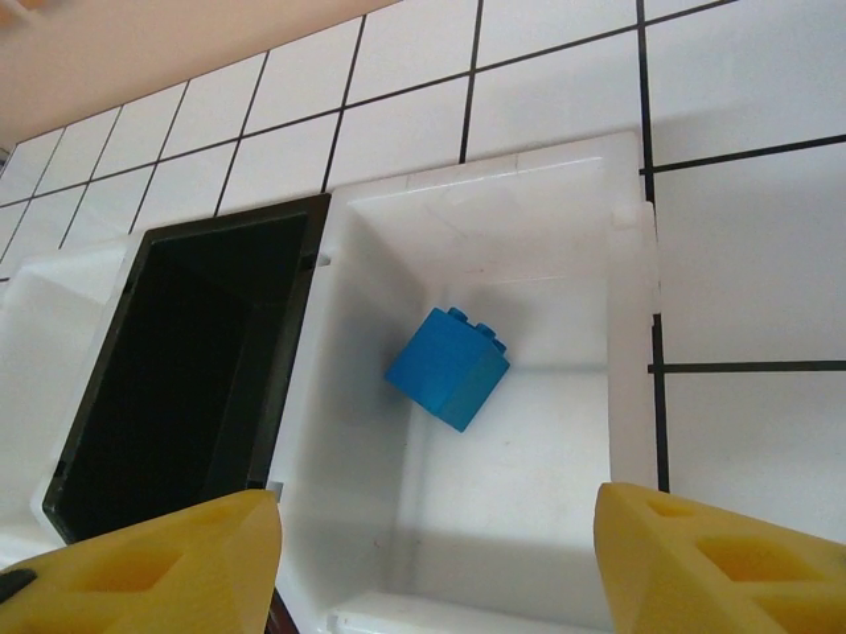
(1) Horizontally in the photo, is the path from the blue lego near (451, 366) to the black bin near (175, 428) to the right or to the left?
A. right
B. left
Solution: B
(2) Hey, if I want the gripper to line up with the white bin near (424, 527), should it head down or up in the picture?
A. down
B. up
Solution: A
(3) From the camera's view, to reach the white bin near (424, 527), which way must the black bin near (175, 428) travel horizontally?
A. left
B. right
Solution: B
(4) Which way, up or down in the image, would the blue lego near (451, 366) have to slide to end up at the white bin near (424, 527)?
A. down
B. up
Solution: A
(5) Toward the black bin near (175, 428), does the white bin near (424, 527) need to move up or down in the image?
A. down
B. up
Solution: B
